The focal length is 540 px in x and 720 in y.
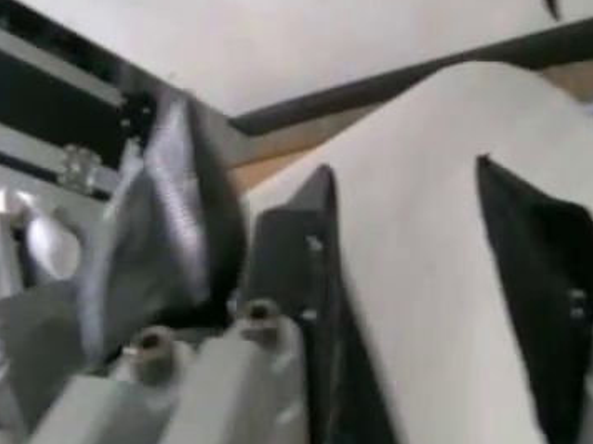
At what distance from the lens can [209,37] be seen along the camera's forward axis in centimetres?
73.5

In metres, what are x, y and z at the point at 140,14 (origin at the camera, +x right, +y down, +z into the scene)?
(-0.201, -0.204, 0.719)

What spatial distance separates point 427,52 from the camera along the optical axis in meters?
0.652

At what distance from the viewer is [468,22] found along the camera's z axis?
56.9cm

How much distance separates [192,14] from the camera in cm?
68.4

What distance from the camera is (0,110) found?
46.55 inches

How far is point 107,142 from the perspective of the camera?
4.344 ft

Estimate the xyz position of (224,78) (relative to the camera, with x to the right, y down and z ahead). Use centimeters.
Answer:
(-11.2, -17.0, 85.8)

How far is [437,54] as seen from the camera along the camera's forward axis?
2.140 ft

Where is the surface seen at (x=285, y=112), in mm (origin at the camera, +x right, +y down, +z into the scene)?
(-16, -138, 903)

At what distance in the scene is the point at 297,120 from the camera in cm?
91.1

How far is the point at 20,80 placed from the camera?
1197mm

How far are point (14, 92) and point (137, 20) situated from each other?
585 millimetres
